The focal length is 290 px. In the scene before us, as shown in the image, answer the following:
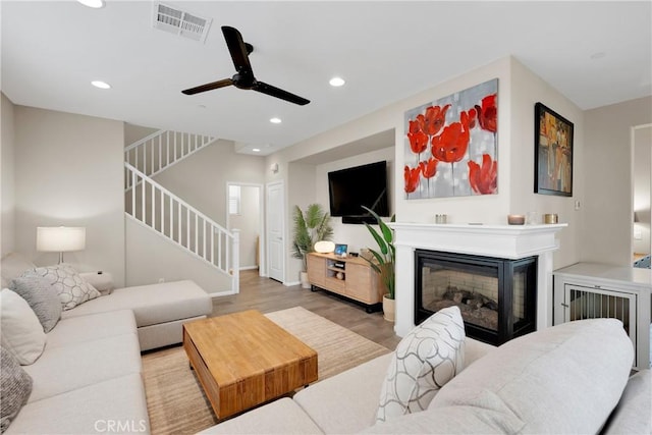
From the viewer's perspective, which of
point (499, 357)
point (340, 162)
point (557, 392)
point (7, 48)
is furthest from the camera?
point (340, 162)

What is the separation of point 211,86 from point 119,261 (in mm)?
2963

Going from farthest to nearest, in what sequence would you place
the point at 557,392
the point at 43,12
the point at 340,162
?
1. the point at 340,162
2. the point at 43,12
3. the point at 557,392

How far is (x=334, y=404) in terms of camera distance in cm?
128

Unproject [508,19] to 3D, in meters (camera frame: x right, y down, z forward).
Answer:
(1.21, -1.31, 1.93)

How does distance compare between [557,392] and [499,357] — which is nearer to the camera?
[557,392]

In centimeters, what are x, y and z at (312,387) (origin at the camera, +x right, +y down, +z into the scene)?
(-7, 83, 142)

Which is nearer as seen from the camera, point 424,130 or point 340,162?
point 424,130

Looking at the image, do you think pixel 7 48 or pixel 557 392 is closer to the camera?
pixel 557 392

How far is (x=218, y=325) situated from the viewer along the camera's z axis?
2.44m

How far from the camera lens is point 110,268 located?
386 centimetres

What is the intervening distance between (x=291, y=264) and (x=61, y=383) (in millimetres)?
4106

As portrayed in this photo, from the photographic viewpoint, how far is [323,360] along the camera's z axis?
8.57 feet

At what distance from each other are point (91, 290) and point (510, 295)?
13.1 ft

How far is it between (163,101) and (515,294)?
4.09m

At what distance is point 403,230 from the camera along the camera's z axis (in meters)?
3.09

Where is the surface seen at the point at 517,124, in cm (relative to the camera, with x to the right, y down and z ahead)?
(157, -76, 241)

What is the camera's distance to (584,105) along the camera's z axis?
11.0ft

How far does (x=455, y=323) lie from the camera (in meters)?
1.15

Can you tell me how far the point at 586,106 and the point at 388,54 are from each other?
2.72 m

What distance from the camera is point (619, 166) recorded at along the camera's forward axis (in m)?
3.24

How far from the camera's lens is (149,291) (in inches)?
130

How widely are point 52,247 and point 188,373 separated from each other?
2.19m
